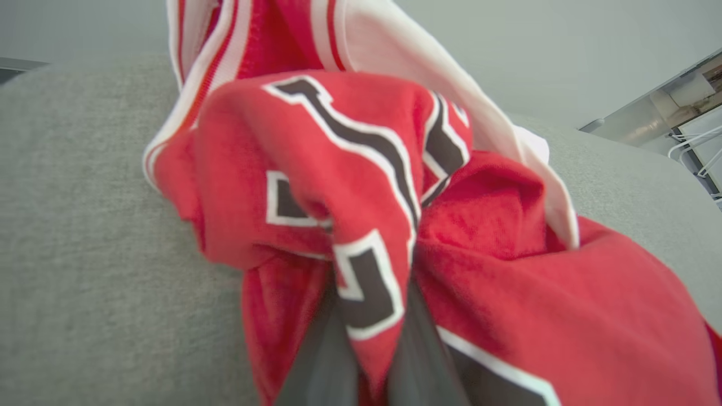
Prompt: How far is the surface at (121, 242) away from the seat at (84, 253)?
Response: 8 millimetres.

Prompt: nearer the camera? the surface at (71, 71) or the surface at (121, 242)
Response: The surface at (121, 242).

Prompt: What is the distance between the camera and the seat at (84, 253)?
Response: 65 millimetres.

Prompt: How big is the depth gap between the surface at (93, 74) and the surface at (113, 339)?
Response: 29 millimetres.

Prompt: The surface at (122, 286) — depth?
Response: 65 millimetres.

